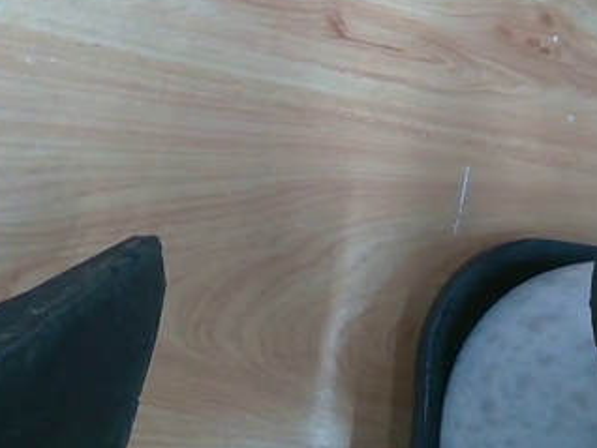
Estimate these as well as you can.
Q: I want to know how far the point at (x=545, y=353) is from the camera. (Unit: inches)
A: about 6.5 inches
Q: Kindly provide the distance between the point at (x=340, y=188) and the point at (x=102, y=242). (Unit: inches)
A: about 2.6 inches
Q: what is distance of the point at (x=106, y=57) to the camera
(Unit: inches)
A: about 7.7 inches
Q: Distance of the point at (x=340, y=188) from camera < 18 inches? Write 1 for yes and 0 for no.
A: 1
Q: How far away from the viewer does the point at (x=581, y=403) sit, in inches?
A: about 6.0 inches
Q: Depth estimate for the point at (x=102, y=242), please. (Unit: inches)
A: about 7.6 inches
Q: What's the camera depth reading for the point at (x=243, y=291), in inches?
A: about 8.0 inches
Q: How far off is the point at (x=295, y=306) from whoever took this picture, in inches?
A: about 8.2 inches
